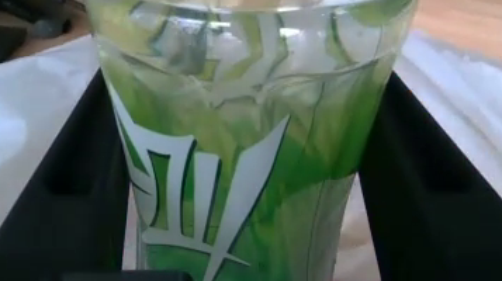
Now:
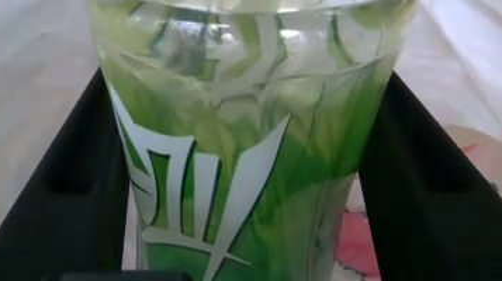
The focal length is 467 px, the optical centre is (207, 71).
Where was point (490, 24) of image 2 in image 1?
[462, 128]
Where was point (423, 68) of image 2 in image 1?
hidden
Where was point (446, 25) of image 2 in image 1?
hidden
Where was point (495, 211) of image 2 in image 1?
on the gripper
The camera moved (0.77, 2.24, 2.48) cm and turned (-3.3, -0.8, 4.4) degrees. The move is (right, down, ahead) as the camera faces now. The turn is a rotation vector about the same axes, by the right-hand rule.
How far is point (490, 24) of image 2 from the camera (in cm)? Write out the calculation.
Same point in image 1: (462, 128)
Lens distortion: small
Without the rotation = (462, 128) rotated by (3.3, 0.8, -4.4) degrees = (472, 81)
Parallax in y = 81 - 24 = 57 px
Pixels from centre = 81 - 71 = 10 px
Depth = (focal length * move down - pixels from centre * move ahead) / parallax = (467 * 2.24 - 10 * 2.48) / 57 = (1046.08 - 24.8) / 57 = 1021.28 / 57 = 17.9 cm
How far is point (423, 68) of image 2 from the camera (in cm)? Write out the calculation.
Same point in image 1: hidden, so can't triangulate
Estimated depth ~ 18.9 cm
